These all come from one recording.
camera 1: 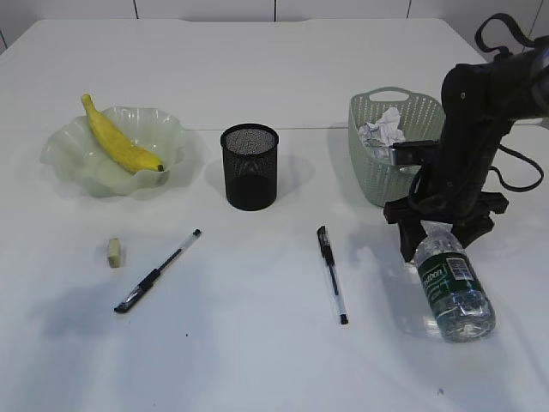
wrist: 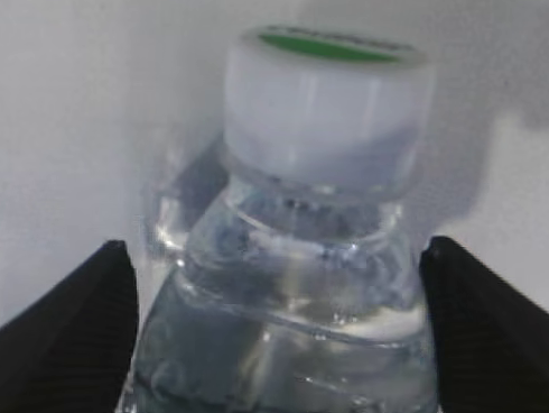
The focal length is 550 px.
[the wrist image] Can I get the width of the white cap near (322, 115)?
1.7 in
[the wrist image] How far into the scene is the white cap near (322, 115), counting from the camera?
4.0 in
